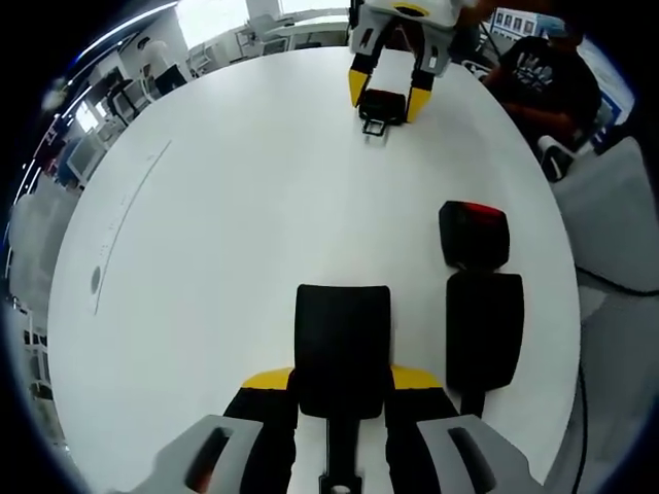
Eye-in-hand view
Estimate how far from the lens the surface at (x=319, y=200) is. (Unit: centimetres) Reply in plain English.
Maybe 17.0 cm.

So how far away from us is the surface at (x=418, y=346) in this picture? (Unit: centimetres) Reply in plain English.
12.9 cm from the camera.

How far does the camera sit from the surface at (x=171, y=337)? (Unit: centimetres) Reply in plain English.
Somewhere near 13.6 cm.

